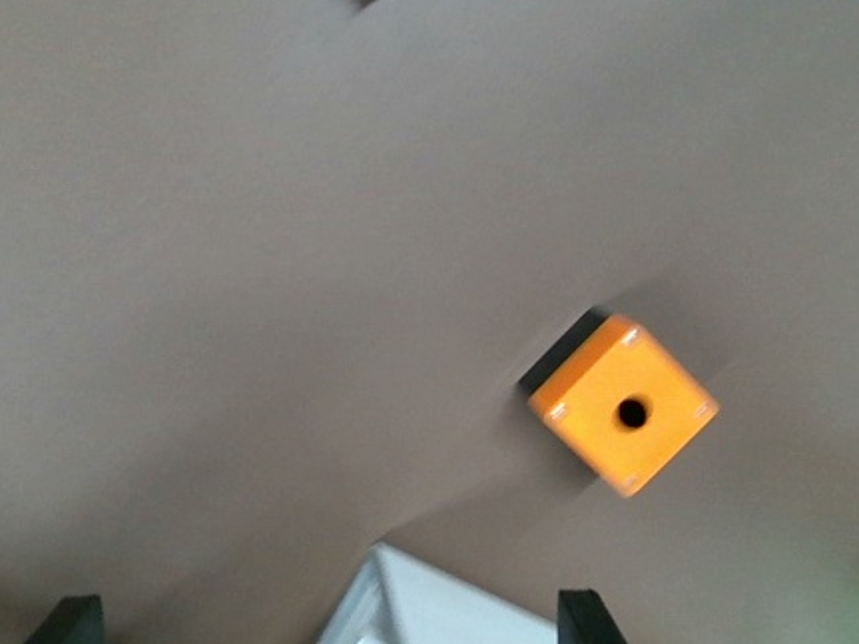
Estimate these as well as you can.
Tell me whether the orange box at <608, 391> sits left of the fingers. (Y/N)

N

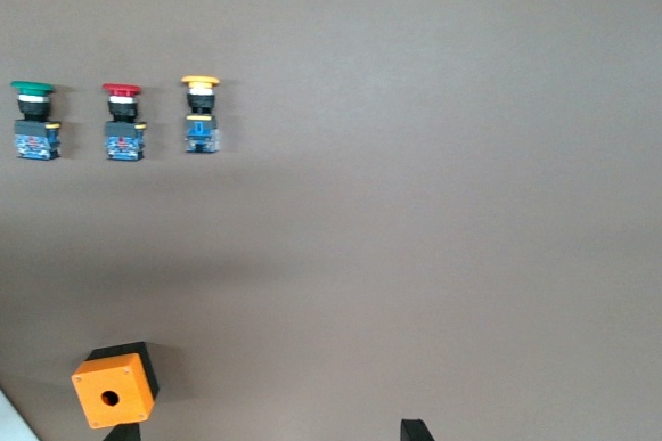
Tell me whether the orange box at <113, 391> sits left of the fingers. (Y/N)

Y

